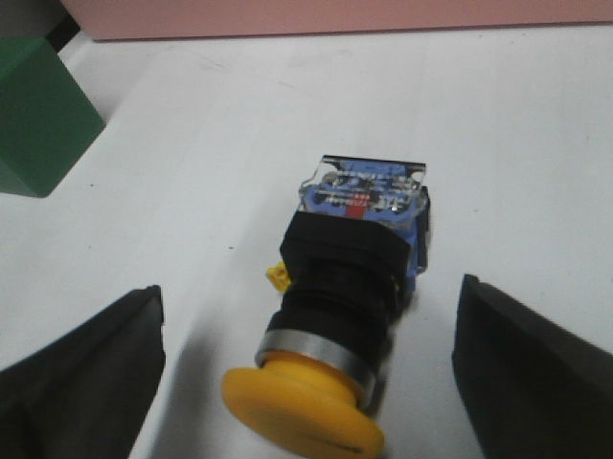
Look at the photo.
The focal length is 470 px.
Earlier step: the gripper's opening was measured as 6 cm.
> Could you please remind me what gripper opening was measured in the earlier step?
6 cm
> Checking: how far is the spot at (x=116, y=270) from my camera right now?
Approximately 16.5 cm
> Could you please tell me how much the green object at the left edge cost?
Sorry, the photo can't show its price.
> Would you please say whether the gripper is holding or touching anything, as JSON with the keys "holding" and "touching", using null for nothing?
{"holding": null, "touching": null}
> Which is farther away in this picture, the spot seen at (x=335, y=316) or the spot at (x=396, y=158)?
The spot at (x=396, y=158)
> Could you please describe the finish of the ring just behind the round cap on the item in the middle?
Shiny, silvery and metallic
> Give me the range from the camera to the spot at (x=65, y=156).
Approximately 20.3 cm
